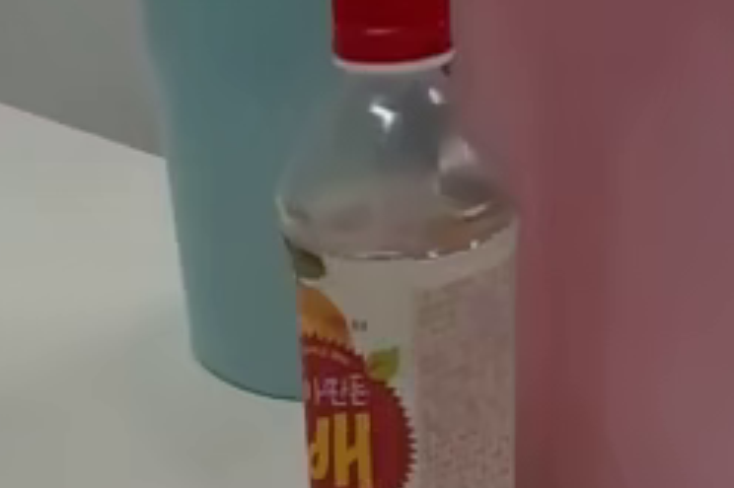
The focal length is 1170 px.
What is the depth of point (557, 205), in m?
0.37
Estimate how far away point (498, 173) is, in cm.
31.6
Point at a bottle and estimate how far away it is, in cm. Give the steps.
Pixel: (395, 332)
Endpoints: (297, 331), (512, 314)
Span in pixels = √((512 - 297)² + (331 - 314)²) = 216 px
Real span ≈ 5.9 cm
Distance from the camera = focal length × real span / span in pixels = 1170 × 5.9 / 216 = 32.0 cm
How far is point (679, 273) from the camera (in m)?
0.36
